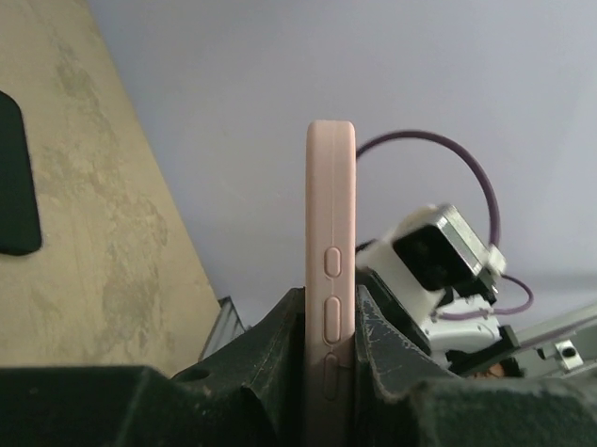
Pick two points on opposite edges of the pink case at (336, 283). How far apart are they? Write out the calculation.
Actual size: about 1.1 cm
Opposite edges: (306, 283), (354, 284)
Apparent size = sqrt((354 - 306)^2 + (284 - 283)^2) = 48 px
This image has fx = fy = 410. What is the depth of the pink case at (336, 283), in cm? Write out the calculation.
Distance = focal length * actual size / apparent size = 410 * 1.1 / 48 = 9.4 cm
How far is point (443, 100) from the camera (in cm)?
73.6
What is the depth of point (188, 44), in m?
0.671
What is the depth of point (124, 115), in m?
0.617
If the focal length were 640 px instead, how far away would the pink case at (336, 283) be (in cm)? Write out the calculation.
Distance = focal length * actual size / apparent size = 640 * 1.1 / 48 = 14.7 cm
